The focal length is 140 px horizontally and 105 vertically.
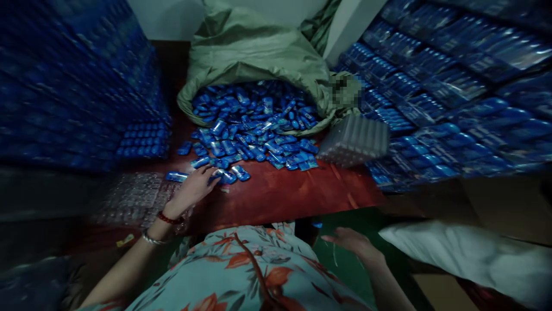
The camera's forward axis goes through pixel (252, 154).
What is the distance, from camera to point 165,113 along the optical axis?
19.28 inches

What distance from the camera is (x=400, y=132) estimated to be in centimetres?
40.6

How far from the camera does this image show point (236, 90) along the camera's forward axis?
478 mm

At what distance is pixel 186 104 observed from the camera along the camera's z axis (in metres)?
0.46

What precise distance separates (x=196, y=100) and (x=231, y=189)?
0.41 meters

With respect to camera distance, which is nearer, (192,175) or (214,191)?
(192,175)

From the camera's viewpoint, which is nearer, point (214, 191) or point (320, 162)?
point (214, 191)

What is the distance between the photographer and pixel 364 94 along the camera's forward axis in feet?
1.69

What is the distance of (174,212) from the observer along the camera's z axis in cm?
27.0

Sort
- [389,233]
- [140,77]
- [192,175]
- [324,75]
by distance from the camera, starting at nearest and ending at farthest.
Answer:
[192,175]
[140,77]
[324,75]
[389,233]

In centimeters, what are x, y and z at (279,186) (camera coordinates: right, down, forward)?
(8.6, 13.9, 44.0)

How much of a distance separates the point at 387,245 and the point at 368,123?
1321 millimetres

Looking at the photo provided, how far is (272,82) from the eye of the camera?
1.594ft

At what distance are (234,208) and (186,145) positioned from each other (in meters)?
0.33

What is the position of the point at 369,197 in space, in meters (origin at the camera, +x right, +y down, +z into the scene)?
(0.381, 0.187, 0.444)

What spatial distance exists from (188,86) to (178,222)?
495mm

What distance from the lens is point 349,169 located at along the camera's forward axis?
0.49 meters

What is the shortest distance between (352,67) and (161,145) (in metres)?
0.83

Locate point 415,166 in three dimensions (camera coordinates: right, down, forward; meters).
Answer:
(0.451, 0.043, 0.376)

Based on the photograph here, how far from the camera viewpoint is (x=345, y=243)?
341 millimetres

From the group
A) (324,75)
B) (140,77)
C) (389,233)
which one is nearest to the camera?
(140,77)

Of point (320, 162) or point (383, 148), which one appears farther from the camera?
point (320, 162)

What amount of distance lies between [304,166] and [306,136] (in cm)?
15.6
